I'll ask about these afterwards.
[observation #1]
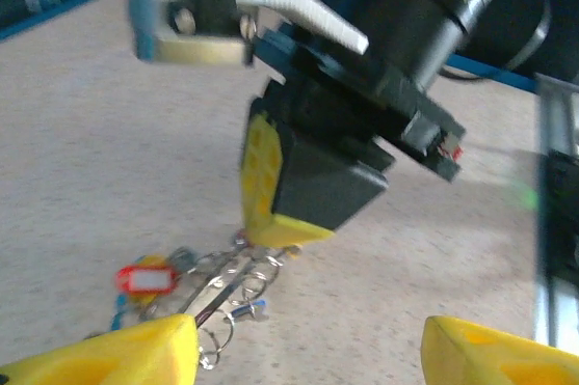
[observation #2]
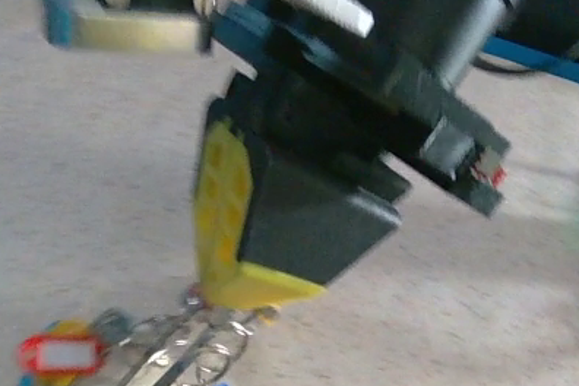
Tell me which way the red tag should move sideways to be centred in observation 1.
right
